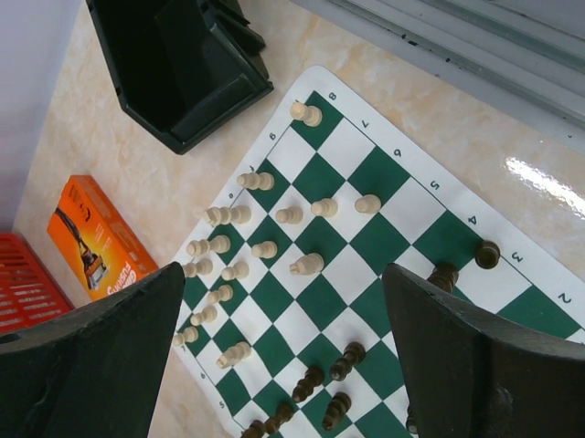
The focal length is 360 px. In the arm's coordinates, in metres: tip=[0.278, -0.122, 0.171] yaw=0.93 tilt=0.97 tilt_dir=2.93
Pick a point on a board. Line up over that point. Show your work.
Board: pixel (297, 321)
Where the gripper would land: (387, 244)
Offset right in the image ≈ -0.082 m
Offset up in the image ≈ -0.075 m
Image right, in the arm's axes = (cos(yaw), sin(yaw)) = (cos(0.93), sin(0.93)) = (0.598, 0.802)
Image up, in the arm's axes = (-sin(yaw), cos(yaw)) = (-0.802, 0.598)
Move = offset right × image right + offset up × image up = -0.082 × (0.598, 0.802) + (-0.075) × (-0.802, 0.598) = (0.011, -0.111) m
New position = tip + move = (0.278, -0.122) + (0.011, -0.111) = (0.289, -0.233) m
Length of the move = √(0.011² + (-0.111)²) = 0.112 m
Lined up before moving (within 0.02 m)? 0.112 ≥ 0.02, so no
